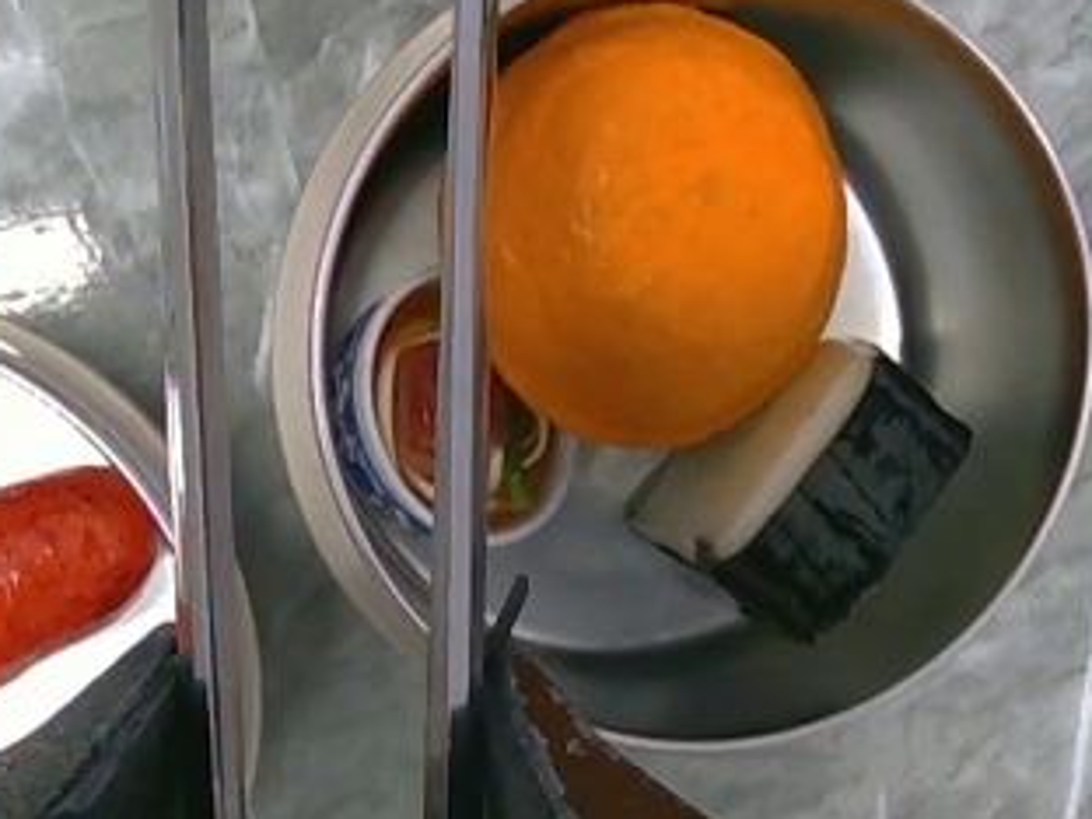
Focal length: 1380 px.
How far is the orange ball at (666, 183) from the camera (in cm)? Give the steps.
Actual size: about 6.1 cm
Opposite edges: (666, 5), (666, 446)
Apparent size = 446 - 5 = 441 px
Depth = focal length * actual size / apparent size = 1380 * 6.1 / 441 = 19.1 cm
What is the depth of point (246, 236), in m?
0.228
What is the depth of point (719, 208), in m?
0.179
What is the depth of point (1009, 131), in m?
0.188
